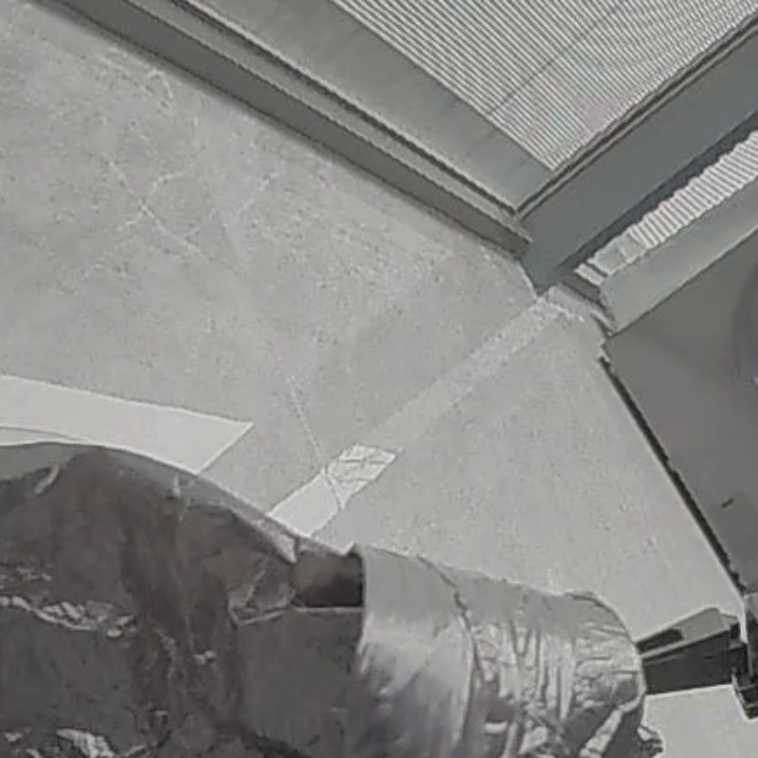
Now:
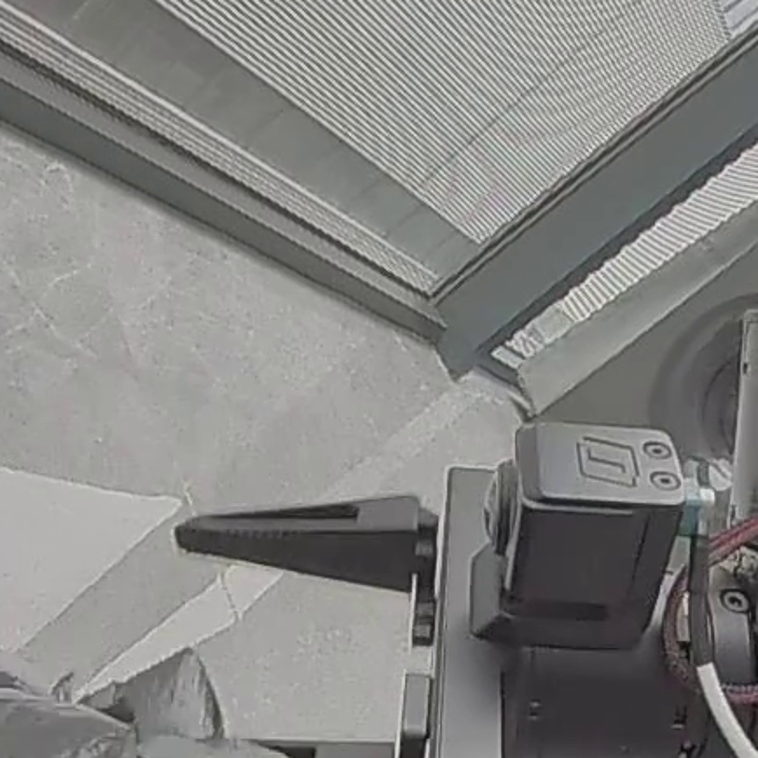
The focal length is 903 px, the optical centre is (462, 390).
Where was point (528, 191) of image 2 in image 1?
[608, 112]
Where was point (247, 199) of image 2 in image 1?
[335, 114]
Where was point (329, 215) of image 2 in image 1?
[415, 131]
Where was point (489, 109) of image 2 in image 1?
[575, 26]
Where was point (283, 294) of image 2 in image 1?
[371, 207]
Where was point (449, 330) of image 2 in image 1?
[534, 245]
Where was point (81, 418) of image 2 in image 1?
[185, 313]
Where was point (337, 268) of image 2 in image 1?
[423, 183]
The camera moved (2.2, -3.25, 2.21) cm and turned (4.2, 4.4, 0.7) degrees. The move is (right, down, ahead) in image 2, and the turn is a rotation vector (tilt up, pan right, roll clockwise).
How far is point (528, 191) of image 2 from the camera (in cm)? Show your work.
In image 1: (608, 112)
Lens distortion: too large to triangulate
Depth ≈ 177.1 cm
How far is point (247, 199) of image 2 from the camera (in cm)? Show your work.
In image 1: (335, 114)
Lens distortion: too large to triangulate
Depth ≈ 133.0 cm
